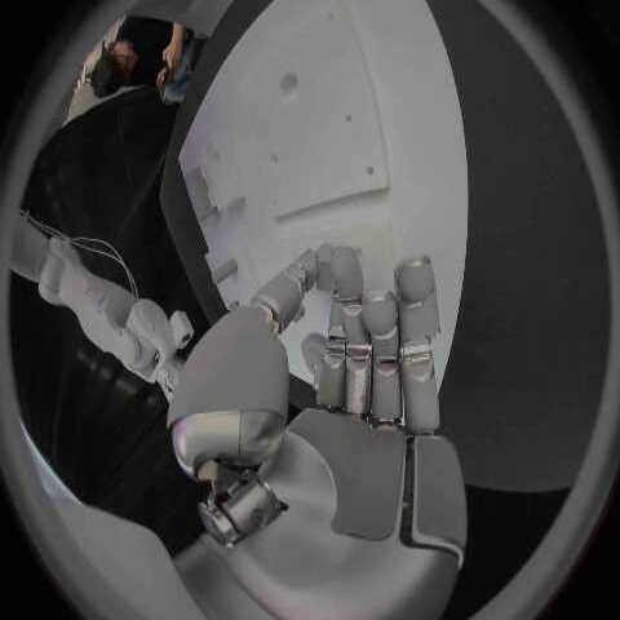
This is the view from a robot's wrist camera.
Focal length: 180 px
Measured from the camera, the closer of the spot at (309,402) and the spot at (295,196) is the spot at (295,196).
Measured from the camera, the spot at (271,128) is 0.112 metres away.
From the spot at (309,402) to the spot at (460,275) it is 0.327 metres.
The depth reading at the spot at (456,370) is 0.126 metres.
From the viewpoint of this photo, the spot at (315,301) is 0.189 metres away.
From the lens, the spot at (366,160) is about 0.091 metres away.
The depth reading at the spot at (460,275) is 0.094 metres.
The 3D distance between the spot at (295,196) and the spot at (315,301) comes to 0.090 metres.
